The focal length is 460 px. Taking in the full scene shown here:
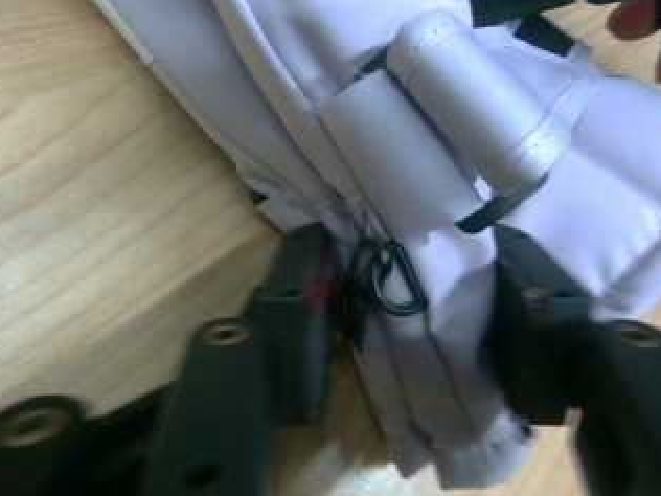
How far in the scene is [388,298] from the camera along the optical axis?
8.6cm

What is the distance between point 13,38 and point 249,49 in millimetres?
67

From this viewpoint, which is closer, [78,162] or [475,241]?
[475,241]

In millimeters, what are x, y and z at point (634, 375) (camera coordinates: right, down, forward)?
(41, 17, 58)

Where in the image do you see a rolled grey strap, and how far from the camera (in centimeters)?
[480, 95], 6.8 centimeters

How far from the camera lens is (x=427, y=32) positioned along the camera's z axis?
0.229ft

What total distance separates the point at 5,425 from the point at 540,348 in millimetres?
75

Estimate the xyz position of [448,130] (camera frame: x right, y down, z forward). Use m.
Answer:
(0.019, -0.019, 0.072)

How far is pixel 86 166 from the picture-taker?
106 mm

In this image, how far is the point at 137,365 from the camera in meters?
0.095

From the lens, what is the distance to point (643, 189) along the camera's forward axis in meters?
0.104

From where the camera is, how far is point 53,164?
104 millimetres

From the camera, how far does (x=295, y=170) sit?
94 millimetres

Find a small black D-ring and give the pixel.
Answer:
(392, 279)

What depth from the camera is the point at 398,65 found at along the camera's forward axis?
0.073 metres

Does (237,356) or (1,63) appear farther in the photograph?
(1,63)

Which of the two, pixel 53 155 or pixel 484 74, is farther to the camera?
pixel 53 155

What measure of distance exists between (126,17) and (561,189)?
0.361 ft

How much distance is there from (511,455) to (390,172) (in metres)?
0.059
